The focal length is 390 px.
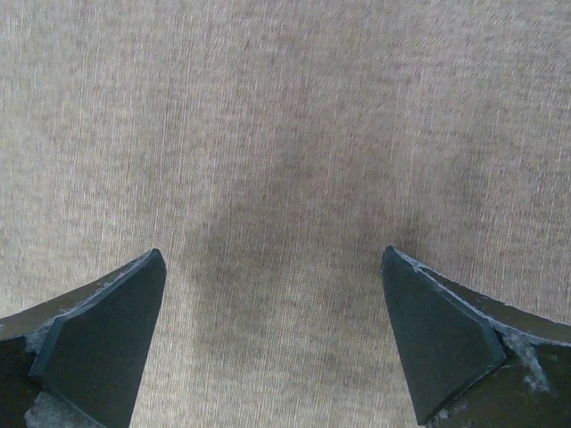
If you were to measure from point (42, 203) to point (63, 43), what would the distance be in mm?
74

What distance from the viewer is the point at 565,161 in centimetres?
14.6

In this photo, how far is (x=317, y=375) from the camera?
161 millimetres

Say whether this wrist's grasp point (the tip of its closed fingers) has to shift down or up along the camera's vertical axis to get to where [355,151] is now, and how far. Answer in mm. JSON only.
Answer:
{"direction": "up", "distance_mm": 43}

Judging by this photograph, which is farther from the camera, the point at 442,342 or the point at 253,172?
the point at 253,172

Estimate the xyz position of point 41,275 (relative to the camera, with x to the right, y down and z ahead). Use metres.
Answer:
(-0.114, 0.029, 0.176)

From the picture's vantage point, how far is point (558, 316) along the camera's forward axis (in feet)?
0.485

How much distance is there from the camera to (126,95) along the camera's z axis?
169 mm

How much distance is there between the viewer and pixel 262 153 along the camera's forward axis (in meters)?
0.161

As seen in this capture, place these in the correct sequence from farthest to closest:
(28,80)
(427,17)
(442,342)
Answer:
(28,80) > (427,17) > (442,342)

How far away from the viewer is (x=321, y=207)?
15.9 cm

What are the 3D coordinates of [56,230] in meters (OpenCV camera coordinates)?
(-0.106, 0.008, 0.175)

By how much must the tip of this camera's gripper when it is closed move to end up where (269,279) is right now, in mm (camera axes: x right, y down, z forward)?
(-1, 10, 13)

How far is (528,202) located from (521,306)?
4.0 centimetres

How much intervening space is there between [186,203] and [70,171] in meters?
0.057

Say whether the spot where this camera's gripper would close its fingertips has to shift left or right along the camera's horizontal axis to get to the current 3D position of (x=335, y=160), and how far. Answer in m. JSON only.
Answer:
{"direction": "right", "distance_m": 0.025}

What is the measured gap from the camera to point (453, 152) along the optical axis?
151mm

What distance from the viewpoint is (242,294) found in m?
0.164

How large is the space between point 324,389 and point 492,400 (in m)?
0.096

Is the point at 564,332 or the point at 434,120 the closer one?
the point at 564,332

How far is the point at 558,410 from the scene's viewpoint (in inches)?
2.39

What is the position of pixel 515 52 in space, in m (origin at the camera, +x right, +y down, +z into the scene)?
(0.087, -0.062, 0.148)

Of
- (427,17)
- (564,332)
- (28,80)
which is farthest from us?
(28,80)

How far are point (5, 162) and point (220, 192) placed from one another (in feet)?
0.349

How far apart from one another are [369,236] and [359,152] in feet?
0.113

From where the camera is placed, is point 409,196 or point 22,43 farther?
point 22,43

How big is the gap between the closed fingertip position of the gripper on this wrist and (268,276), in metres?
0.016
